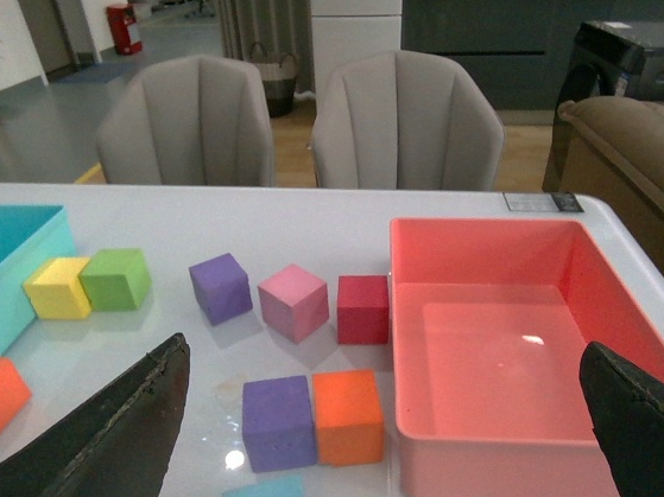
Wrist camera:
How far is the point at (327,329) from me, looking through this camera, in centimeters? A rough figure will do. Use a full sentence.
In this image, the depth of the point at (327,329) is roughly 59 centimeters.

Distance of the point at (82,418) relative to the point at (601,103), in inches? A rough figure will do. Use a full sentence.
The point at (601,103) and the point at (82,418) are 67 inches apart.

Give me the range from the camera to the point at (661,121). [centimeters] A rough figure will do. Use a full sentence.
The distance between the lens and the point at (661,121) is 124 centimeters.

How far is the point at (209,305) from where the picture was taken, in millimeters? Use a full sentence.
Looking through the camera, the point at (209,305) is about 585 millimeters away.

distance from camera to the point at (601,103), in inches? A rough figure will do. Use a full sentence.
From the lens, the point at (601,103) is about 57 inches away.

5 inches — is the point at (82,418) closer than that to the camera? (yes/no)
Yes.

